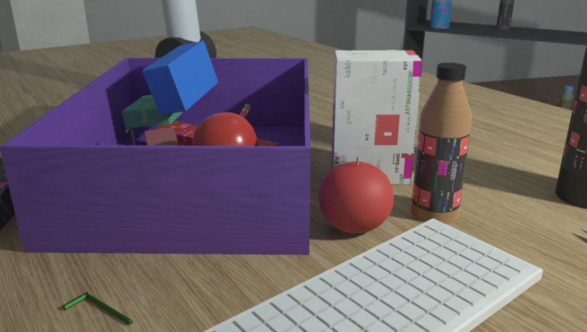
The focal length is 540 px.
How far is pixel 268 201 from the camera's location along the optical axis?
0.54 m

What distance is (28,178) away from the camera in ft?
1.74

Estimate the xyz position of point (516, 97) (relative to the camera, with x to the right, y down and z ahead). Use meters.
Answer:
(0.454, -0.141, 1.095)

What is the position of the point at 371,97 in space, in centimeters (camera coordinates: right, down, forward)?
(9.7, -8.5, 66.9)

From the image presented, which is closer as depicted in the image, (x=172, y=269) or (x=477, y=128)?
(x=172, y=269)

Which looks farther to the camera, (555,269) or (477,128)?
(477,128)

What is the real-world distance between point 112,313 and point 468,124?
1.329 ft

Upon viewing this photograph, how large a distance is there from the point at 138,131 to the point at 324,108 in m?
0.35

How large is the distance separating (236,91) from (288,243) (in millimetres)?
410

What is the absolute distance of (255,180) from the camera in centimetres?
52.7

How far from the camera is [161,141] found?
698mm

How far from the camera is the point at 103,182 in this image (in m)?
0.53

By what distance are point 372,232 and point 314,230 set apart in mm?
65

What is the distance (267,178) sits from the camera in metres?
0.53

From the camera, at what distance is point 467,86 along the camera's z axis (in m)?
1.17

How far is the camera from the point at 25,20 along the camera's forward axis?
1.75 meters

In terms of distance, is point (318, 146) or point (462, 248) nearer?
point (462, 248)
